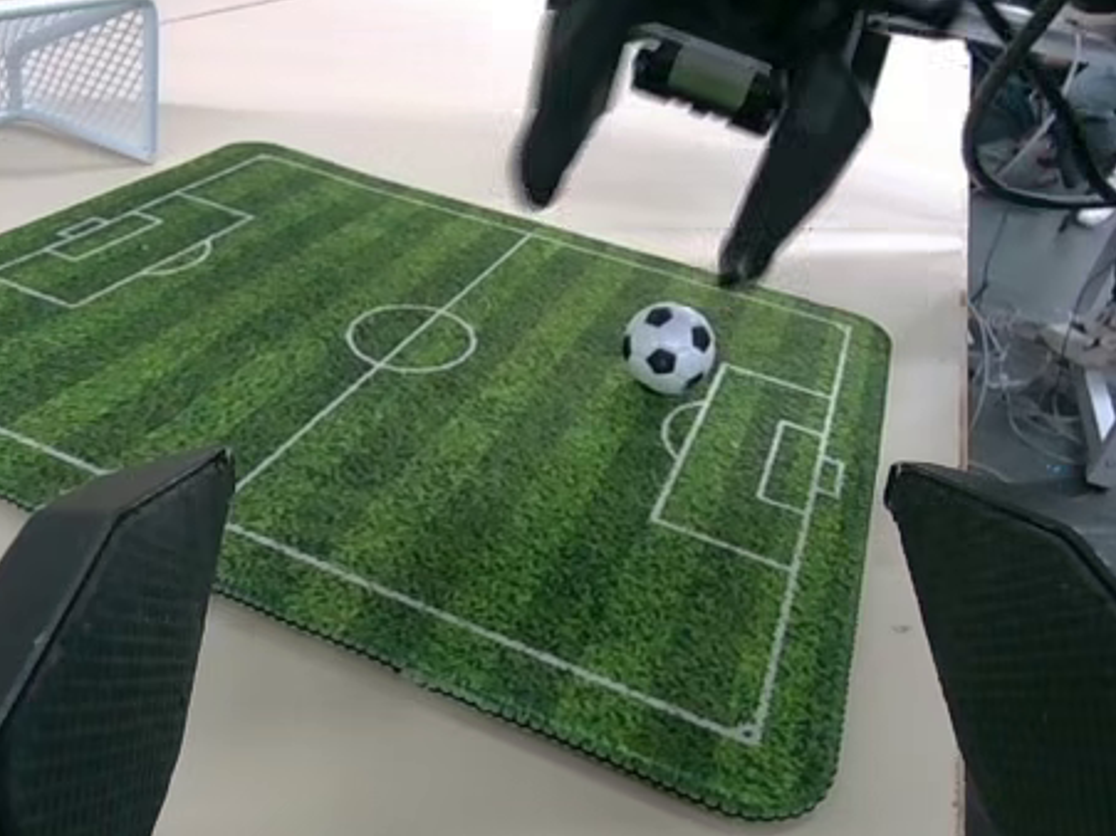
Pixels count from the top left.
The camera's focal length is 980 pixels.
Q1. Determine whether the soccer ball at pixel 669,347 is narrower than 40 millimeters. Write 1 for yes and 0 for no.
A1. 1

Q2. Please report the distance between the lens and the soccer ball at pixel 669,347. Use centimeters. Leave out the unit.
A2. 25.1

